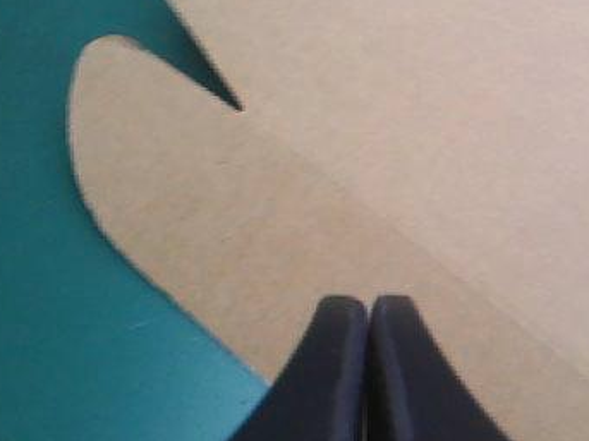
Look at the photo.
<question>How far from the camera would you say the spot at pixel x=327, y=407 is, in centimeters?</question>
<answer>The spot at pixel x=327, y=407 sits about 9.0 cm away.</answer>
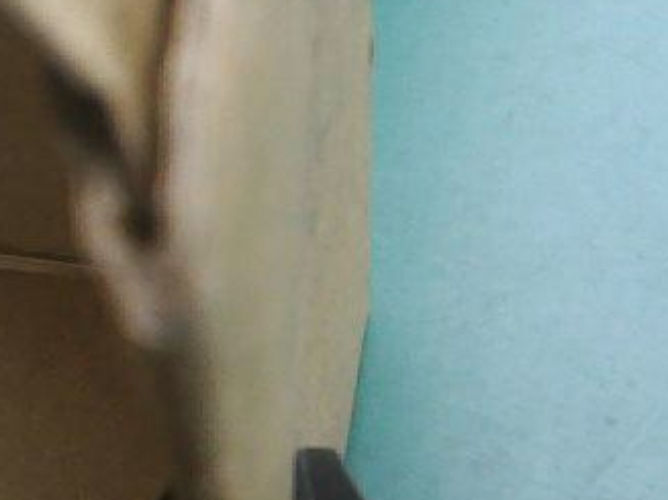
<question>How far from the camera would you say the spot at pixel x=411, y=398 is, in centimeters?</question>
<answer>The spot at pixel x=411, y=398 sits about 23.1 cm away.</answer>
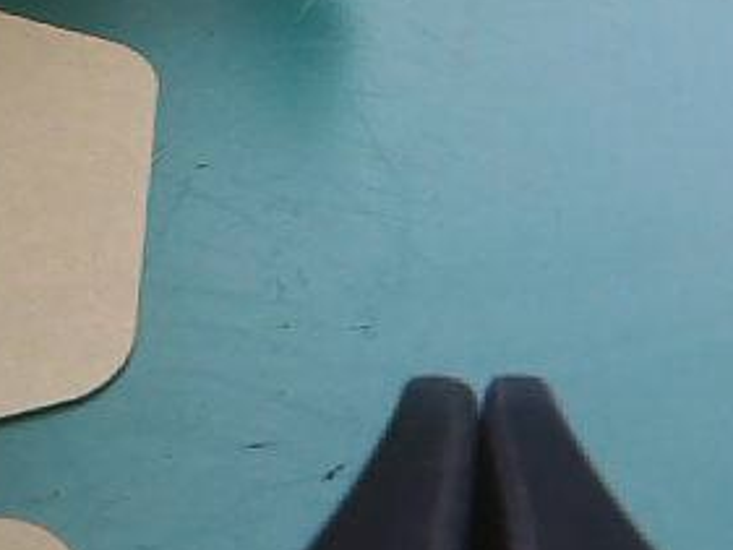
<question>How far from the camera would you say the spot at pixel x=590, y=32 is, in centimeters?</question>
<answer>The spot at pixel x=590, y=32 sits about 41.8 cm away.</answer>
